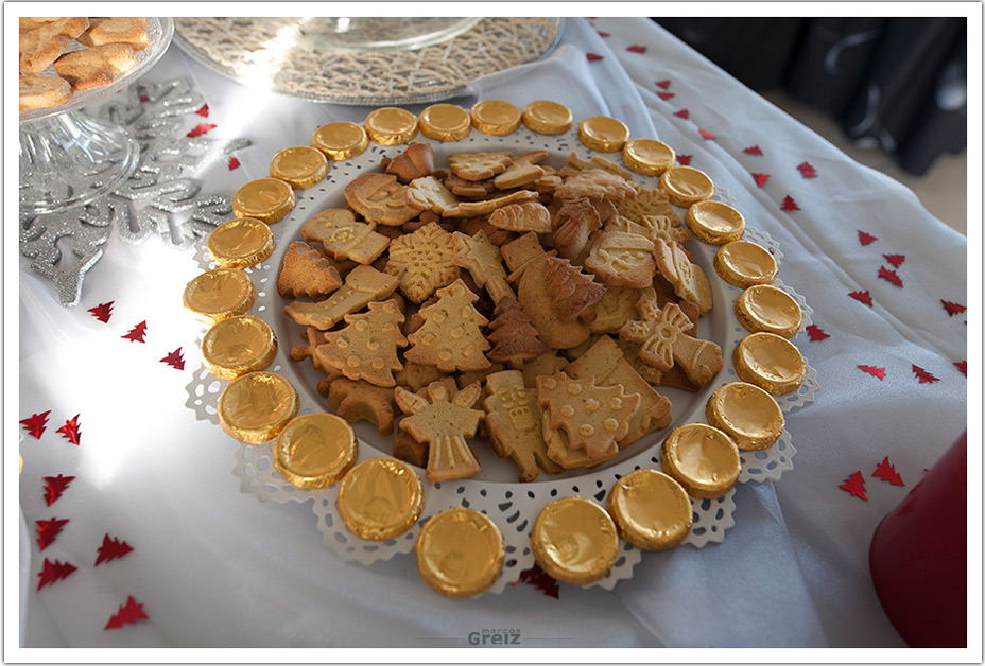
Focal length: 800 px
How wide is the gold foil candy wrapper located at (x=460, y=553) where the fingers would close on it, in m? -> It's about 0.042 m across.
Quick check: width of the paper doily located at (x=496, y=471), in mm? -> About 302 mm.
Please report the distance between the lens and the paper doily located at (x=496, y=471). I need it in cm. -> 41.5 cm, roughly.
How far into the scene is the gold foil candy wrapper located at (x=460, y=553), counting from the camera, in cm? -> It's roughly 36.9 cm from the lens.
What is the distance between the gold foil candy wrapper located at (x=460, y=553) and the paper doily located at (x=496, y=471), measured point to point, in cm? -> 5.7 cm or so.
